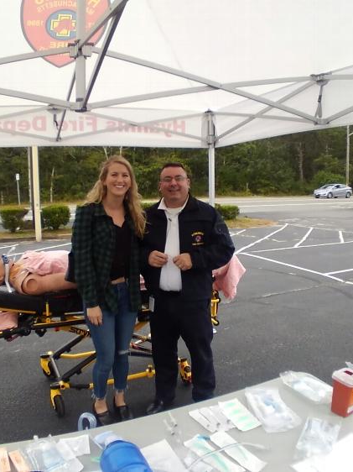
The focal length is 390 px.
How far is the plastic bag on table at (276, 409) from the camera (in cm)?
176.3
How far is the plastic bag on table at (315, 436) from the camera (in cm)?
156.4
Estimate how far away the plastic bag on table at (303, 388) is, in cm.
198.9
